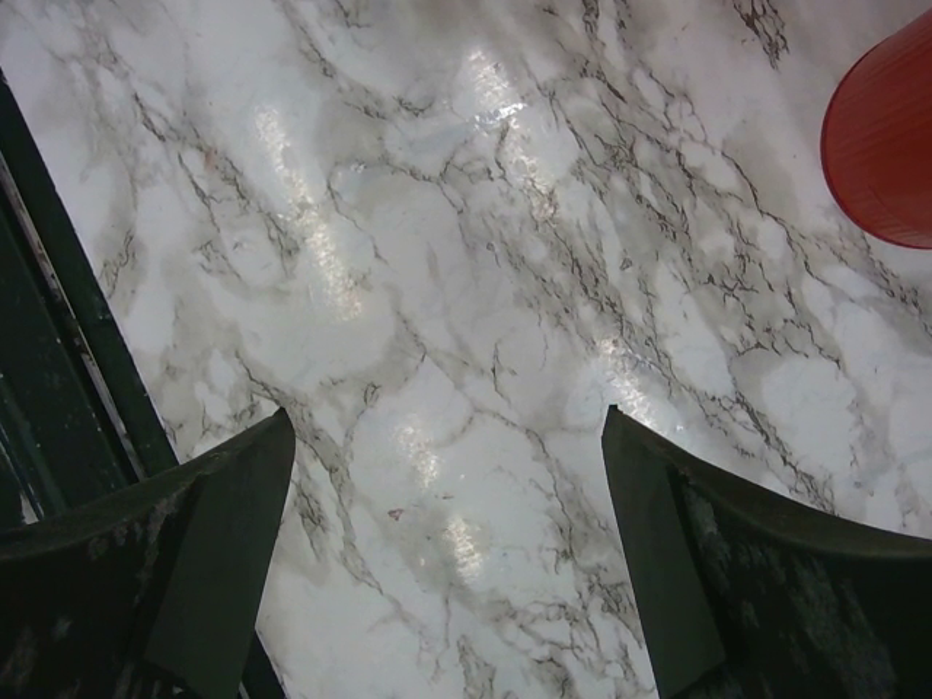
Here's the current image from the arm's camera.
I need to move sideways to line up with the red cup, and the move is 7.0 inches to the right.
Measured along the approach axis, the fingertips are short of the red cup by 5.7 inches.
